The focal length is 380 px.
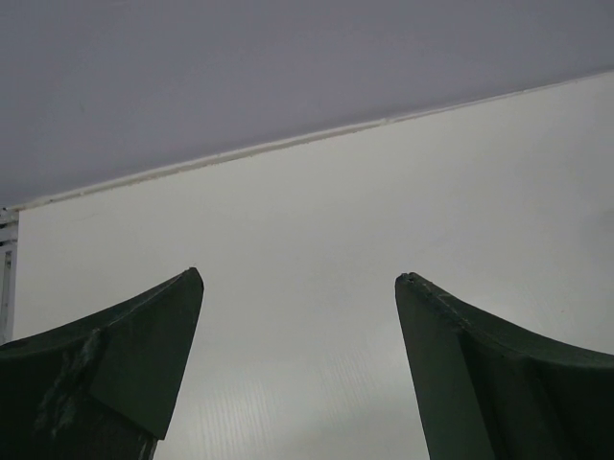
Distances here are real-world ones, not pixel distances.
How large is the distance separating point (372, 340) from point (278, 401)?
130 mm

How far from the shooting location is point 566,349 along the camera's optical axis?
0.079 meters

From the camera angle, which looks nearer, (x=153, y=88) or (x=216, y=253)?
(x=153, y=88)

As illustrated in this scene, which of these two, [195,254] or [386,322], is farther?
[195,254]

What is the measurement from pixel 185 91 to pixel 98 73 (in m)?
0.096

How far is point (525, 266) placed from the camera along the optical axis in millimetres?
497

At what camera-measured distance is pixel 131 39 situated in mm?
388

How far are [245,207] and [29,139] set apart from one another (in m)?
0.278

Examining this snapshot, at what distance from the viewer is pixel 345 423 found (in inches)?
16.30

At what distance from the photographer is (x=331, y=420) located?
0.415 metres

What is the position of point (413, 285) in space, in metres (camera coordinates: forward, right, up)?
(0.133, 0.037, -0.018)

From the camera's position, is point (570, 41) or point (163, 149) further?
point (570, 41)

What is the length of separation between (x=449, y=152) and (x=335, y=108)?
19.0 cm

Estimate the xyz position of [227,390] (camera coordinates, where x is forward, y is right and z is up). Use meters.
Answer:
(0.429, -0.094, -0.179)

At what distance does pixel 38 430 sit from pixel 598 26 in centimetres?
77.5

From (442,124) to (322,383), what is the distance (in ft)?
1.453

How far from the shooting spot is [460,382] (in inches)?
3.69

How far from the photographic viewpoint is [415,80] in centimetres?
56.1

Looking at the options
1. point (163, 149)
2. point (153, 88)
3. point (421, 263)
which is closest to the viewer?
point (153, 88)

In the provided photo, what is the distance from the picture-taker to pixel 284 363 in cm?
44.2

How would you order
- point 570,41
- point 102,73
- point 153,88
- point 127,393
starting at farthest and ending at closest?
point 570,41 > point 153,88 > point 102,73 > point 127,393

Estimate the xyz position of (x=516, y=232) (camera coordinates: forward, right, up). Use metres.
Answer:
(0.521, 0.289, 0.003)

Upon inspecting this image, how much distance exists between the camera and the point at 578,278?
1.609 ft
